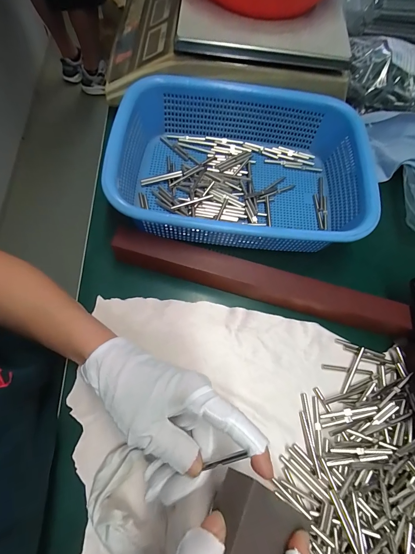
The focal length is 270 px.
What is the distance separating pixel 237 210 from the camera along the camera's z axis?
13.49 inches

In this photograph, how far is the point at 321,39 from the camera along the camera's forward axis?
32.4 centimetres

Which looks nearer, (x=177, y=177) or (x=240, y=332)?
(x=240, y=332)

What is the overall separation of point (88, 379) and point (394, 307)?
294 mm

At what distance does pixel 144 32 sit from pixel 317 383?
1.636ft

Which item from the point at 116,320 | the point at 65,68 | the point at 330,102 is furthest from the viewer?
the point at 65,68

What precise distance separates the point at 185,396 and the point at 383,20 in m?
0.588

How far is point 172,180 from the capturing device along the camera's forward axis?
0.352m

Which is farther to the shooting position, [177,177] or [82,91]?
[82,91]

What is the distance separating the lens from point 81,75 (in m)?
1.365

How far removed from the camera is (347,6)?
0.405m

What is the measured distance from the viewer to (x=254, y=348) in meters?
0.292

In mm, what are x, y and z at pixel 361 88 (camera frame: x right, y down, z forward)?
(207, -253, 368)

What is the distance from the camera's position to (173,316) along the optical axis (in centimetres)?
29.4

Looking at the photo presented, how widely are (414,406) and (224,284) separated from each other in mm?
221

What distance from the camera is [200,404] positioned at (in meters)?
0.181

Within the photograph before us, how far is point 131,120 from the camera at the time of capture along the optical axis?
332 mm

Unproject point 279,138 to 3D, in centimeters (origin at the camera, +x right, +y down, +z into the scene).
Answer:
(10.2, -19.6, 38.7)

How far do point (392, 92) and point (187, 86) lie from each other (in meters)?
0.289

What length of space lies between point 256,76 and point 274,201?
15.2cm

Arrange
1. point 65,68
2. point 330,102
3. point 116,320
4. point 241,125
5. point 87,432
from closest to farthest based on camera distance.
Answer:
point 87,432 < point 116,320 < point 330,102 < point 241,125 < point 65,68

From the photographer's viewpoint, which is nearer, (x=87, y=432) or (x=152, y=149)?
(x=87, y=432)

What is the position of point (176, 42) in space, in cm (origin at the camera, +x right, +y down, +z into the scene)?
(-3.5, -26.4, 30.8)
